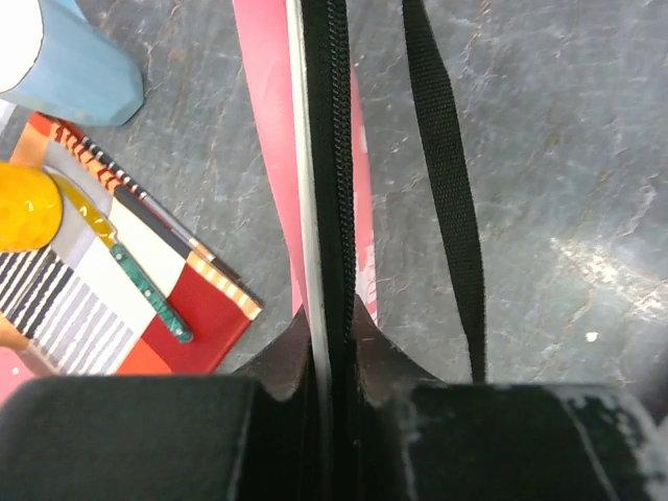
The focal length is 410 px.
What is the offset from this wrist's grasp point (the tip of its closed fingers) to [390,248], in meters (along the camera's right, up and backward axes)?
(0.041, 0.021, -0.170)

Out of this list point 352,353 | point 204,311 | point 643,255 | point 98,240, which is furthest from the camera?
point 98,240

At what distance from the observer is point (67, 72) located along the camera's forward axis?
0.961 feet

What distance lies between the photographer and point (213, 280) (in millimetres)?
348

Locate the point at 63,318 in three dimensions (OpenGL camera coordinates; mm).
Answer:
(-274, -66, -400)

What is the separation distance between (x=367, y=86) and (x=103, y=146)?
26.1 cm

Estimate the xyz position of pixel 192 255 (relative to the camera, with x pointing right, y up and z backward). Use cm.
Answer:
(-12.7, -0.3, -35.1)

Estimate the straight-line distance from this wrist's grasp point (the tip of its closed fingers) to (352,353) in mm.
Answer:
56

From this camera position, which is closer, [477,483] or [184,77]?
[477,483]

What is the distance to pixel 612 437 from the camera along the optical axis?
3.1cm

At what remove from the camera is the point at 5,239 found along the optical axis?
1.172ft

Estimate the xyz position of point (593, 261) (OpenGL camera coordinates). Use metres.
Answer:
(0.176, -0.007, -0.282)

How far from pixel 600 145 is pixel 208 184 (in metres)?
0.31

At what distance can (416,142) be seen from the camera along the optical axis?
31.4 centimetres

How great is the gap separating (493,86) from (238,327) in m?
0.28

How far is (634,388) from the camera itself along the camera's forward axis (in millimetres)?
275

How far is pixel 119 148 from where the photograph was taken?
1.270ft

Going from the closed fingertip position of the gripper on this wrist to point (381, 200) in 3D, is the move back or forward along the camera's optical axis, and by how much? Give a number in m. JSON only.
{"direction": "forward", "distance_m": 0.172}

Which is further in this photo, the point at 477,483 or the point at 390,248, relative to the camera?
the point at 390,248

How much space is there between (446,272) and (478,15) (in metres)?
0.19

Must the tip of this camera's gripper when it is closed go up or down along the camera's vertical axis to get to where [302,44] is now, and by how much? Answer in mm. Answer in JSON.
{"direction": "up", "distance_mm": 69}

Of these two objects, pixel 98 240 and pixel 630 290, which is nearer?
pixel 630 290

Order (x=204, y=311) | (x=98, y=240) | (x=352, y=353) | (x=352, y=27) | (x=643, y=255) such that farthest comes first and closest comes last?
(x=98, y=240), (x=204, y=311), (x=352, y=27), (x=643, y=255), (x=352, y=353)

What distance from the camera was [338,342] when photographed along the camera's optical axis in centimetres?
10.1

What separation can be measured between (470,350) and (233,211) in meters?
0.22

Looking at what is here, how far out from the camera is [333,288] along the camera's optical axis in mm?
104

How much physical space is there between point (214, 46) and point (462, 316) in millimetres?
312
